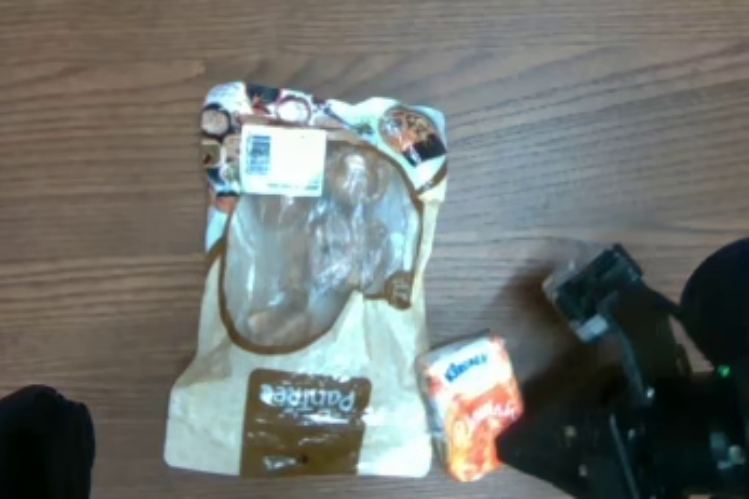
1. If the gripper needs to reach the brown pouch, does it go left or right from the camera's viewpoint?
left
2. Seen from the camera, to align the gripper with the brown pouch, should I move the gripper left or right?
left
